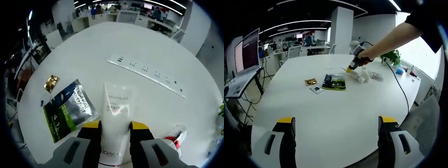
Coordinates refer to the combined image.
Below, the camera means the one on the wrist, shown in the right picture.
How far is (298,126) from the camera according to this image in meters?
0.18

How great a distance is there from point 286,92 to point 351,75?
0.39m

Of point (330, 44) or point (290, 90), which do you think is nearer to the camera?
point (290, 90)

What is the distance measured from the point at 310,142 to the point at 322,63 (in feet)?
2.09

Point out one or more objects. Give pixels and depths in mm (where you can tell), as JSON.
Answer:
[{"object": "tube", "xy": [361, 77], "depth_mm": 424}, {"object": "table", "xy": [336, 109], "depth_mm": 257}, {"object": "small packet", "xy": [317, 89], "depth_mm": 340}, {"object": "grey chair", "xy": [422, 122]}, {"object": "laptop", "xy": [247, 52]}]

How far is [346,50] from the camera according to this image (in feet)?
9.81

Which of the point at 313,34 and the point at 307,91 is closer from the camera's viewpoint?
the point at 307,91

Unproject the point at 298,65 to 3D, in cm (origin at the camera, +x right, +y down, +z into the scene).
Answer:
(-37.5, -18.0, 62.5)

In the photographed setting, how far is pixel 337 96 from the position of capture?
1.034 ft

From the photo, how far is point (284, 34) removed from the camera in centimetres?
405.2

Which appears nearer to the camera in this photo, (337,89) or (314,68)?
(337,89)

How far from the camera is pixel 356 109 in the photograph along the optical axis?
25.9cm

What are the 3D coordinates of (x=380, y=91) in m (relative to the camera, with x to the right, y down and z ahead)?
(0.240, 0.040, 0.366)

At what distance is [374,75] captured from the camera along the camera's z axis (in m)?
0.48

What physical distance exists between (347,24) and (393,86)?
3.14m

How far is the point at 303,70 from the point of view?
53.1 cm

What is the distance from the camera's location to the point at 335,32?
2421 mm

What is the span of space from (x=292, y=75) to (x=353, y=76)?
40.9 cm
